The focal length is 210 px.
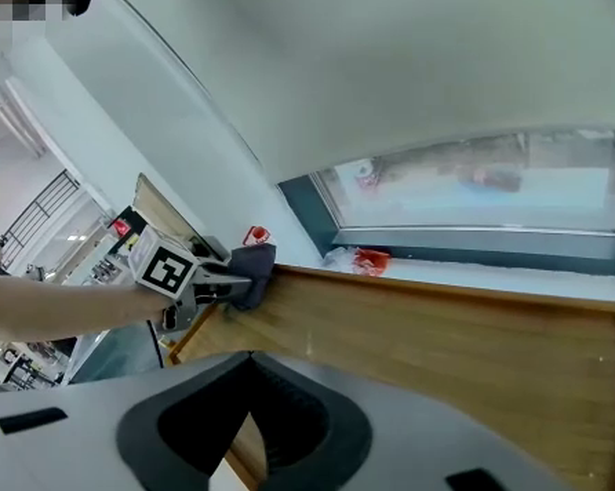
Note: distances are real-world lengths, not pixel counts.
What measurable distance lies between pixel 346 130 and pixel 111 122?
502 mm

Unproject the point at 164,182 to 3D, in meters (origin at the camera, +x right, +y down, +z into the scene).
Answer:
(-0.323, -0.152, 0.400)

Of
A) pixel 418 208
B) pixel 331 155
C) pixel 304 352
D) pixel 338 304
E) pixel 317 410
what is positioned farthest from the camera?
pixel 418 208

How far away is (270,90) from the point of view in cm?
35.8

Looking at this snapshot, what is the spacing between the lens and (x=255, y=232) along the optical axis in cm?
53.6

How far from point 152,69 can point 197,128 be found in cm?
20.1

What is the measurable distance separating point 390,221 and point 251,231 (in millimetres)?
474

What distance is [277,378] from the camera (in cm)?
7.7

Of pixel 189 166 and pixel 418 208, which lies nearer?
pixel 189 166

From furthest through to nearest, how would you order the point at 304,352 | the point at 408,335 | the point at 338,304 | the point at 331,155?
the point at 331,155, the point at 338,304, the point at 304,352, the point at 408,335

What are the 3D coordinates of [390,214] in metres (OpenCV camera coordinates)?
(0.300, -0.110, 0.751)

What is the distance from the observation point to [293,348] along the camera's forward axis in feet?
0.934

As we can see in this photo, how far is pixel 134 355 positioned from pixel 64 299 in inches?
10.95

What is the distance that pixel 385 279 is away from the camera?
0.295 metres

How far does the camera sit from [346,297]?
315mm

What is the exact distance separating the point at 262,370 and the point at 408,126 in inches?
14.70

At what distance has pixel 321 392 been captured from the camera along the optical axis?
0.068 m

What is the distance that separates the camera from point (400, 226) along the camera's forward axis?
2.247 ft

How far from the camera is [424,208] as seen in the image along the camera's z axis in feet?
2.252

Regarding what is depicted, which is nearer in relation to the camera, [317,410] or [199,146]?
[317,410]

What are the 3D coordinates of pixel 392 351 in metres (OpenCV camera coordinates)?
(0.103, 0.120, 0.228)

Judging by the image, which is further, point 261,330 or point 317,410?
point 261,330

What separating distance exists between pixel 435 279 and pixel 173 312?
624mm
